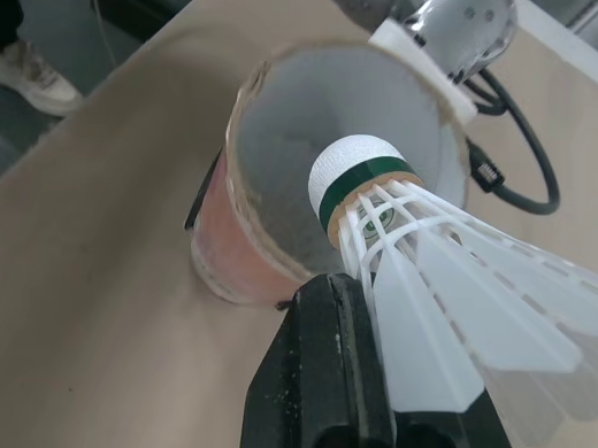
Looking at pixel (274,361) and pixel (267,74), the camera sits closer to pixel (274,361).
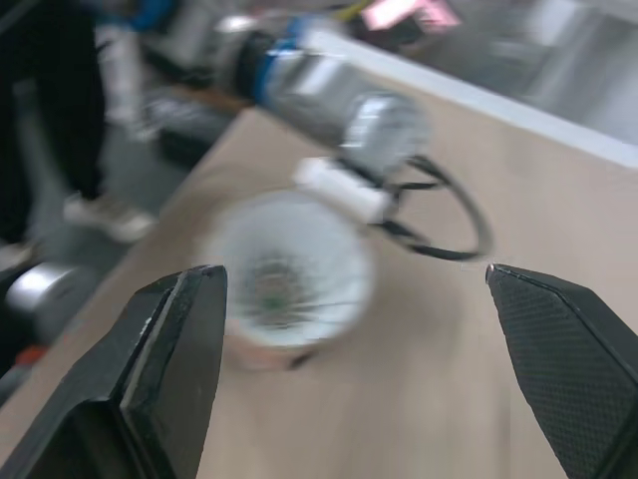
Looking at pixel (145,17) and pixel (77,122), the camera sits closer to pixel (145,17).
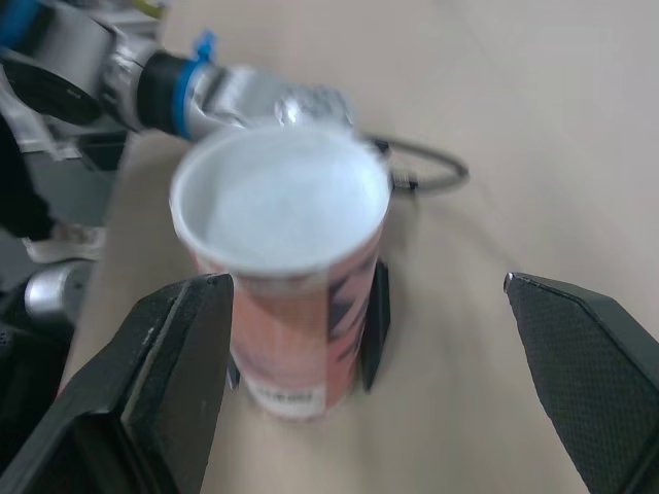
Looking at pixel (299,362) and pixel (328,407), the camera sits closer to pixel (299,362).
